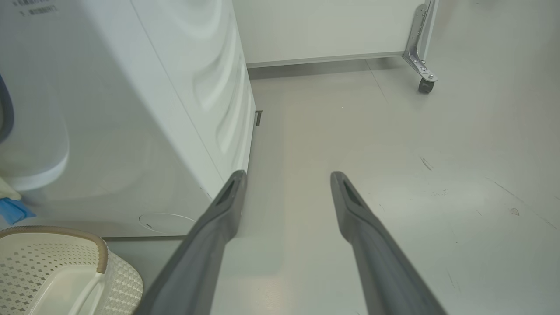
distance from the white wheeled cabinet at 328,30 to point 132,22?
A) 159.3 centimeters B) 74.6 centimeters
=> B
